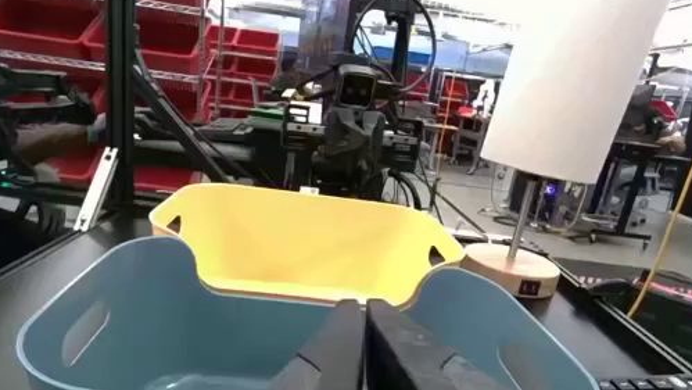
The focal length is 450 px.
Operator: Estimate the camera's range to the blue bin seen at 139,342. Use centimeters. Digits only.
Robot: 32.7
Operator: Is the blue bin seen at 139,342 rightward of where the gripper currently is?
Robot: no
